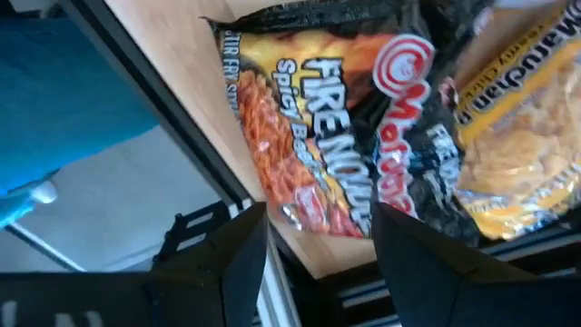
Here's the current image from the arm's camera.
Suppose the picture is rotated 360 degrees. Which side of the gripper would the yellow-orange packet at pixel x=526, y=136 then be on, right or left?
right
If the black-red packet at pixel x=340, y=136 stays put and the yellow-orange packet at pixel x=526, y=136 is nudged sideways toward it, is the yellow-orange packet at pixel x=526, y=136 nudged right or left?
left
